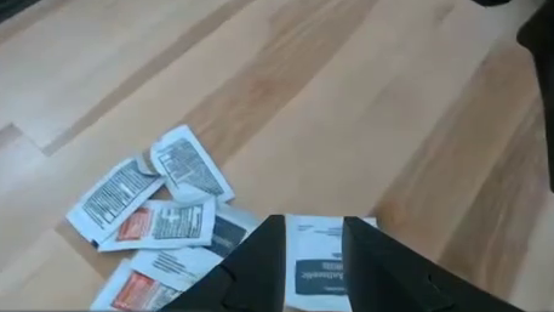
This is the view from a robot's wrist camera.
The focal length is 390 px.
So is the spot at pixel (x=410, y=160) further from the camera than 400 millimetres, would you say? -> No
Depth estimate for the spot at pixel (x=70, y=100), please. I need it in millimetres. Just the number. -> 270
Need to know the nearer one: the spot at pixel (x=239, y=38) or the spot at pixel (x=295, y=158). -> spot at pixel (x=295, y=158)
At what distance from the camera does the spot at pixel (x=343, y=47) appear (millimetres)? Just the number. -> 299
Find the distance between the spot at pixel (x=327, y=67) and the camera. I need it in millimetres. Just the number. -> 288
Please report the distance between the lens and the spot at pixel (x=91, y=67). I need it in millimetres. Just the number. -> 287
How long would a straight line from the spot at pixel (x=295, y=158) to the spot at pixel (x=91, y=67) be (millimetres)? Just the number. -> 167
